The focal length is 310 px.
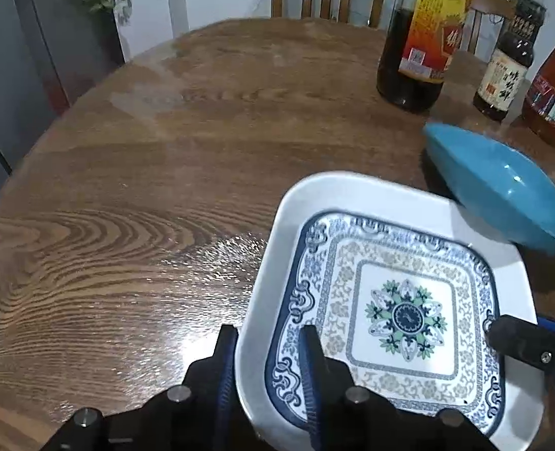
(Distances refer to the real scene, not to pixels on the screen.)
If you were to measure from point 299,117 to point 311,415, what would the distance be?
21.4cm

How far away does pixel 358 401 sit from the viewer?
69 mm

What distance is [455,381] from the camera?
0.115 m

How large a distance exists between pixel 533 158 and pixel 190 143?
0.337 meters

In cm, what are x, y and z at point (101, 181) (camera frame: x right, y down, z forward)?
(-12.3, -3.3, 19.3)

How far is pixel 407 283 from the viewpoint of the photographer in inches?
5.74

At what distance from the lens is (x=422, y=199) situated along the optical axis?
0.533ft

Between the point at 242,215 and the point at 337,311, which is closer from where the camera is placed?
the point at 337,311

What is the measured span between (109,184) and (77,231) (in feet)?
0.134

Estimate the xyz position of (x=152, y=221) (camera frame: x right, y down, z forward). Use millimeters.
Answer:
(-73, -3, 173)

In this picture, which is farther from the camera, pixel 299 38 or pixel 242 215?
pixel 299 38

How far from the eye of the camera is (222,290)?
15.0cm

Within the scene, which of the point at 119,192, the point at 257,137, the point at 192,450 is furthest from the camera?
the point at 257,137

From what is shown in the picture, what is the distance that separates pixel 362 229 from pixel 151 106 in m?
0.208

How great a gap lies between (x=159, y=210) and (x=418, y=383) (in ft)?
0.551

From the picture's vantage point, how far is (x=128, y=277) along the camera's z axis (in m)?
0.151

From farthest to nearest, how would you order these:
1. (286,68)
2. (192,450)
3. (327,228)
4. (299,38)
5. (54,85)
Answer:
(54,85)
(299,38)
(286,68)
(327,228)
(192,450)

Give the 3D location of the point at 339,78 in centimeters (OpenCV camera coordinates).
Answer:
(6.2, -14.9, 28.5)

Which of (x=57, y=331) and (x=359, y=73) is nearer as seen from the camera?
(x=57, y=331)

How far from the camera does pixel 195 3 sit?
39.34 inches

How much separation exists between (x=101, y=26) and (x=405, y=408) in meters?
1.308

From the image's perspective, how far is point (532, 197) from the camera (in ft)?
0.609

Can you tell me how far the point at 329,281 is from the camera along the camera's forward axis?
0.145m
